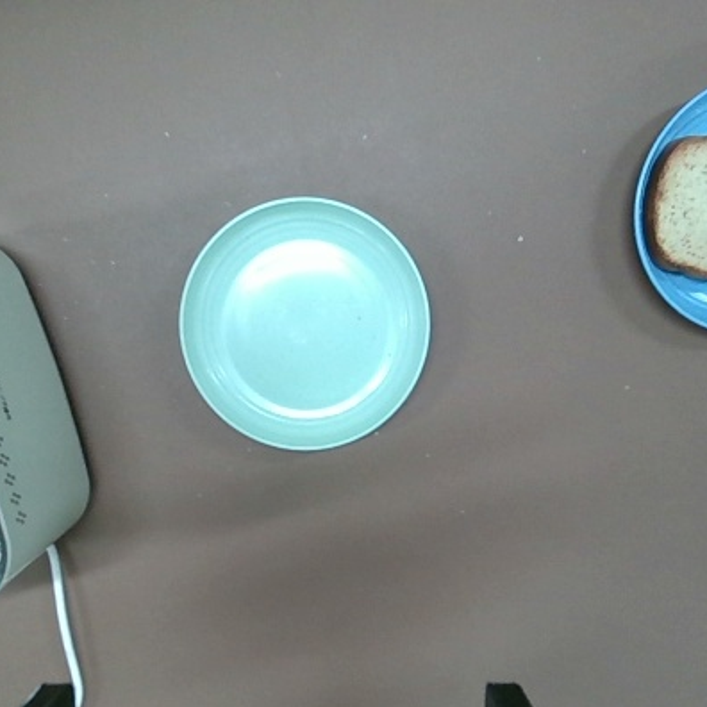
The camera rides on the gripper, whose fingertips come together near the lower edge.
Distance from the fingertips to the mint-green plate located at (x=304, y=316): 43.1 cm.
